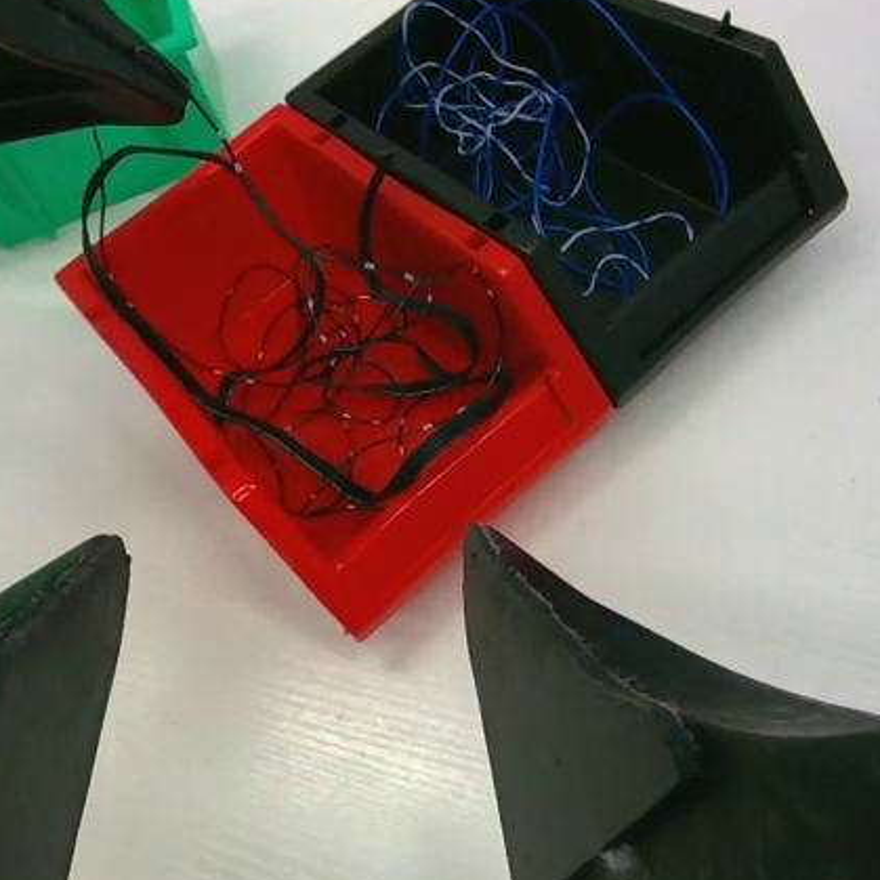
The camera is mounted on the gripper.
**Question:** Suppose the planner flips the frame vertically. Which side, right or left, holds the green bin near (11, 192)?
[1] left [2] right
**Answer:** [1] left

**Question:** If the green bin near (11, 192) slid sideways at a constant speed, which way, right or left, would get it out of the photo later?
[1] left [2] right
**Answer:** [2] right

